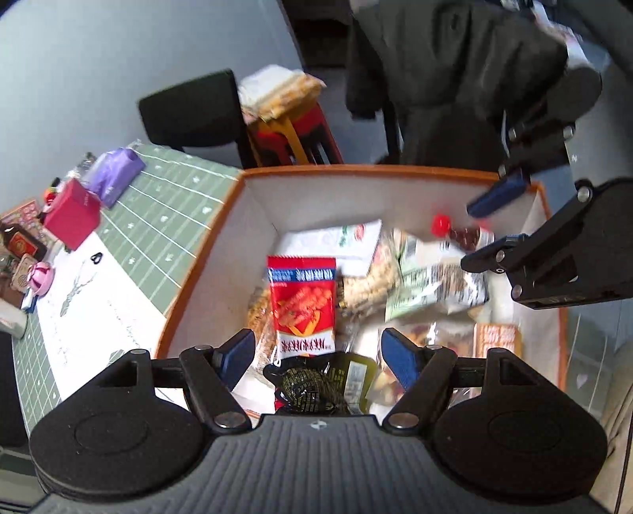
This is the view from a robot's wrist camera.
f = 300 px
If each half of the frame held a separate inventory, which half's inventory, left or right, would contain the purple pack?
left

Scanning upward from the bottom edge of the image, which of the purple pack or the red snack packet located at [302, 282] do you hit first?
the red snack packet

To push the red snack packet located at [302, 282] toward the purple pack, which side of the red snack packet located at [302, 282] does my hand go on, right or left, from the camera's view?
right

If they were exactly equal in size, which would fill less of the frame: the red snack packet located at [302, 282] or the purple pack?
the purple pack

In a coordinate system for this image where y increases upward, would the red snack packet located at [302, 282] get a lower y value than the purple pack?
yes

